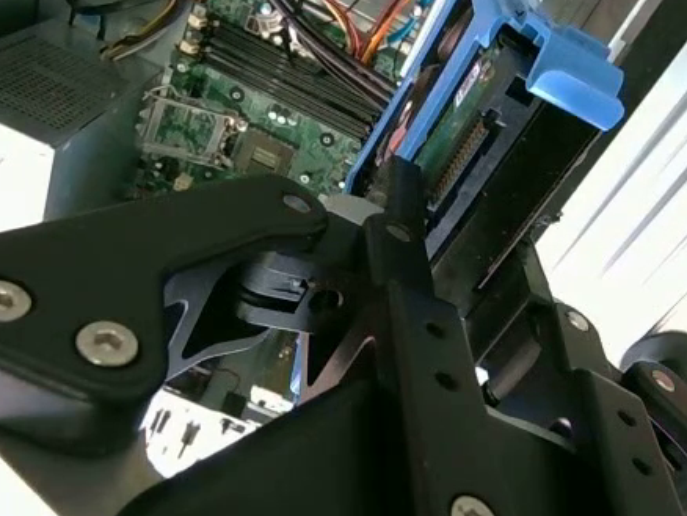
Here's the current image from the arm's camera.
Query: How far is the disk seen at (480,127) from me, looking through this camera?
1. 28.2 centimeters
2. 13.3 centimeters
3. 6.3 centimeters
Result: 2
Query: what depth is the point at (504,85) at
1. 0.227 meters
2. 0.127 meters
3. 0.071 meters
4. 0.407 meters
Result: 2
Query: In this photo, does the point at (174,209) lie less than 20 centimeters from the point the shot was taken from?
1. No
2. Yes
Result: 2
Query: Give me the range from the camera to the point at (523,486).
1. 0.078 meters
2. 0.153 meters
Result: 1
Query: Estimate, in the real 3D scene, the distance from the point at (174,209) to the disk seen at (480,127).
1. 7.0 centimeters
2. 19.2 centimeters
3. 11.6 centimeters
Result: 1
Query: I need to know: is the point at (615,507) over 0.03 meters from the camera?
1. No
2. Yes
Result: 2
